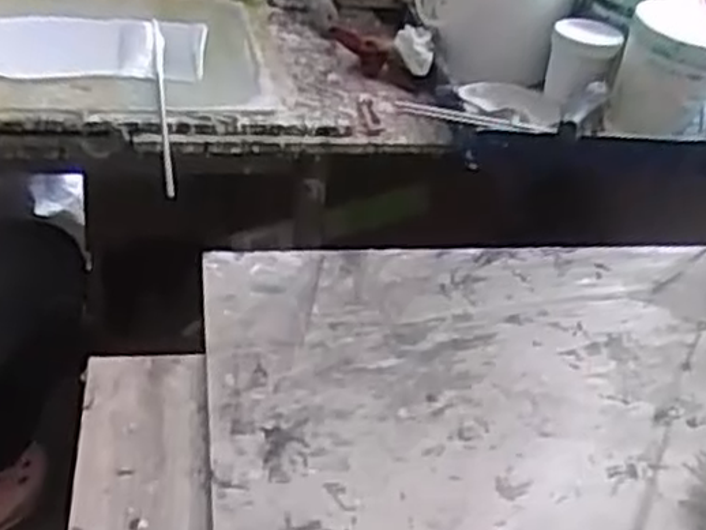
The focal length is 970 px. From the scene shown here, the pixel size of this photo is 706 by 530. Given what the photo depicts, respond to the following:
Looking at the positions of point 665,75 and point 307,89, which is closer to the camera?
point 665,75

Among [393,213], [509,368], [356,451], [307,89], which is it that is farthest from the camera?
[393,213]

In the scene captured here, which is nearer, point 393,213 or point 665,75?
point 665,75

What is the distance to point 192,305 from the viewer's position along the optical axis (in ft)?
4.146

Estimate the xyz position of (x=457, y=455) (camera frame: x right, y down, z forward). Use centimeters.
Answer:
(6.6, 12.0, 60.9)

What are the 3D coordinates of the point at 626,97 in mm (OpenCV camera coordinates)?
(272, -167, 949)

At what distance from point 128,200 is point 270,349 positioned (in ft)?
1.533

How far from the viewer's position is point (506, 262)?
2.542 ft

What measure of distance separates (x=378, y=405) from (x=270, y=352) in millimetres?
87

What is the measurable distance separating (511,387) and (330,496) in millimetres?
156

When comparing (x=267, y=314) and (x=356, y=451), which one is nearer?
(x=356, y=451)

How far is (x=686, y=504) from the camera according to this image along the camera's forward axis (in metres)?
0.580

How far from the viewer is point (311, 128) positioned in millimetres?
956

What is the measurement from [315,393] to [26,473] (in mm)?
809

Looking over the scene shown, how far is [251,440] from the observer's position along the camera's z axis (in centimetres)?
60.5

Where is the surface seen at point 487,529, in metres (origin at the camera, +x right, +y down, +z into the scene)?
(0.078, 0.152, 0.560)

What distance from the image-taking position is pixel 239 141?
3.115ft

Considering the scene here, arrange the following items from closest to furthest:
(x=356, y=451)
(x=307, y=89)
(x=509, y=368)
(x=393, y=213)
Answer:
1. (x=356, y=451)
2. (x=509, y=368)
3. (x=307, y=89)
4. (x=393, y=213)

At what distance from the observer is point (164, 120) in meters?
0.914

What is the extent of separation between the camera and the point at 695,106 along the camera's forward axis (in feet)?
3.015

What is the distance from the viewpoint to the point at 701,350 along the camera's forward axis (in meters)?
0.701

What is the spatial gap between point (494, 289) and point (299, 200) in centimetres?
36.9

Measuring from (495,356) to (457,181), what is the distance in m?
0.449
